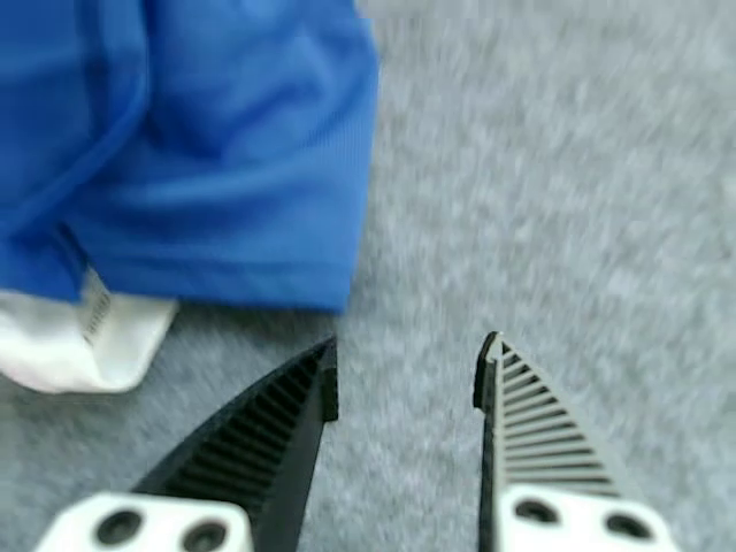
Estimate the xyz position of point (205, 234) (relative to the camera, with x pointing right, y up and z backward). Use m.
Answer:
(-0.048, 0.011, -0.162)

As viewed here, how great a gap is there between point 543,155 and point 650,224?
41 millimetres

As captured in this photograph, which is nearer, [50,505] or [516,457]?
[516,457]

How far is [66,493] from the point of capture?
15.7 cm

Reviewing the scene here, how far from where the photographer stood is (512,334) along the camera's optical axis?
16.8 cm

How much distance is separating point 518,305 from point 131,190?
0.126 m

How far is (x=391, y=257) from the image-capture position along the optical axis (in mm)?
172

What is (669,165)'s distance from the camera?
0.176 meters

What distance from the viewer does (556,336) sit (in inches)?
6.62

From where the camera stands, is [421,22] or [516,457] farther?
[421,22]

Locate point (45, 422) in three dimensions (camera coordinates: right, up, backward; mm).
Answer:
(-96, -47, -161)

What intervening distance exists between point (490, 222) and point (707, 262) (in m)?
0.071

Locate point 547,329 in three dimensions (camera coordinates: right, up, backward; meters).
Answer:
(0.060, -0.019, -0.169)

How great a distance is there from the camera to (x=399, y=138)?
7.09 inches

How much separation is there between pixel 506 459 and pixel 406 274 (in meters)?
0.092

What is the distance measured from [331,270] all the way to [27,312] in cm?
8.4

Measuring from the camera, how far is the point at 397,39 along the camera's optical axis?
0.186 meters

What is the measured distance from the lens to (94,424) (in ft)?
0.528

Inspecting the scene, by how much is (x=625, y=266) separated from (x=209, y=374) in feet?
0.453

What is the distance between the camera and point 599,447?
0.284 feet

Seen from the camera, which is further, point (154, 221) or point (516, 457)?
point (154, 221)
